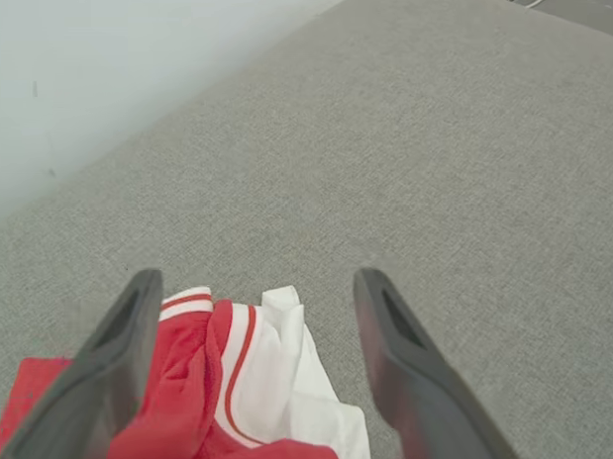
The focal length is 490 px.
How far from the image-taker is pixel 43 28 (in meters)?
0.417

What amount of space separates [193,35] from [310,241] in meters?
0.358

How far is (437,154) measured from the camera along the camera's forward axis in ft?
1.178

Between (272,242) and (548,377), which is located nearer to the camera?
(548,377)

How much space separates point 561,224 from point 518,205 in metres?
0.028

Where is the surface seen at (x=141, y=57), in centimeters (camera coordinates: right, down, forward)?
(-18.0, -18.8, 51.1)

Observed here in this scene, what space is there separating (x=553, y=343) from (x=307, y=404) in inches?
5.78

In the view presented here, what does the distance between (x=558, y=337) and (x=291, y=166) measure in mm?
197

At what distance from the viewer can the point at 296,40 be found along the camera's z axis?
48.9cm

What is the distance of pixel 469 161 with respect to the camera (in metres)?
0.356

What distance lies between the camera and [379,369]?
87mm

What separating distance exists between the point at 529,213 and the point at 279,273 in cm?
16.7

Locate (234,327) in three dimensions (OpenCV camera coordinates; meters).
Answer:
(-0.034, 0.046, 0.226)

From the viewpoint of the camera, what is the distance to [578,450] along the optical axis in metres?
0.247

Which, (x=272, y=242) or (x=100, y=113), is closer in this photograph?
(x=272, y=242)

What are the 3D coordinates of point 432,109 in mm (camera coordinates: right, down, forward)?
(97, -95, 392)

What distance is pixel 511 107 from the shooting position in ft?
1.294

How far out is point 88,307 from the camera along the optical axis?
0.933 feet

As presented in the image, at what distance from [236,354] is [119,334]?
0.144 metres

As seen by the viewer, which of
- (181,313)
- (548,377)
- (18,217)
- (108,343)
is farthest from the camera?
(18,217)

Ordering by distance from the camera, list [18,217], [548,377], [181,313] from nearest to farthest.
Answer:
[181,313] < [548,377] < [18,217]

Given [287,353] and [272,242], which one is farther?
[272,242]

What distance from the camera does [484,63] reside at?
1.428 feet
